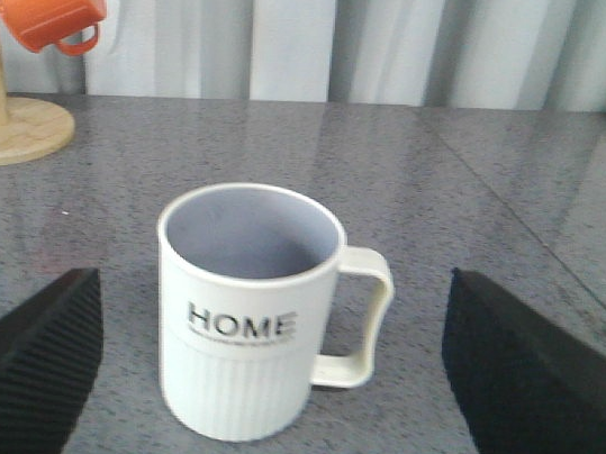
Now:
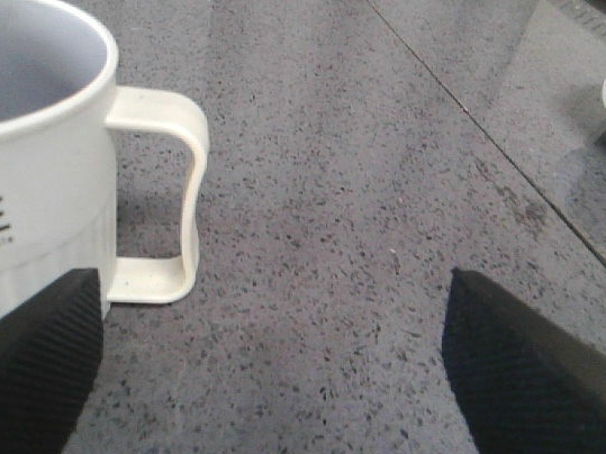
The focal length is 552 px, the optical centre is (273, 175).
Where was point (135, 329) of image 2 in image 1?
[326, 406]
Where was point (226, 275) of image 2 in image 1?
[381, 372]
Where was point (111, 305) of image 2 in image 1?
[312, 387]
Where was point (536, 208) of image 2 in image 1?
out of view
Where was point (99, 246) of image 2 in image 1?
[318, 345]
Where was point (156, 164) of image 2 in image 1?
hidden
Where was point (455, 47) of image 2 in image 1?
[530, 190]
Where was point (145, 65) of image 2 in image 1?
hidden
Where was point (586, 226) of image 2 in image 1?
out of view
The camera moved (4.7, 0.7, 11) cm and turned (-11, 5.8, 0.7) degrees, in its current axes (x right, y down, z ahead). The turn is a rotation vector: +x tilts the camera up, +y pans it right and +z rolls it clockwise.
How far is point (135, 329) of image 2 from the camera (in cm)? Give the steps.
In image 1: (326, 406)
Lens distortion: small
Without the rotation = (326, 406) rotated by (11, -5.8, -0.7) degrees = (270, 288)
Disparity in x = 270 - 135 = 135 px
Pixels from centre = 270 - 273 = -3 px
Depth = (focal length * move right - pixels from centre * move ahead) / disparity = (552 * 4.7 - (-3) * 11) / 135 = (2594.4 - (-33)) / 135 = 2627.4 / 135 = 19.5 cm
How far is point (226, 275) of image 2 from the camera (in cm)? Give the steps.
In image 1: (381, 372)
Lens distortion: small
Without the rotation = (381, 372) rotated by (11, -5.8, -0.7) degrees = (322, 256)
Disparity in x = 322 - 226 = 96 px
Pixels from centre = 322 - 273 = 49 px
Depth = (focal length * move right - pixels from centre * move ahead) / disparity = (552 * 4.7 - 49 * 11) / 96 = (2594.4 - 539) / 96 = 2055.4 / 96 = 21.4 cm
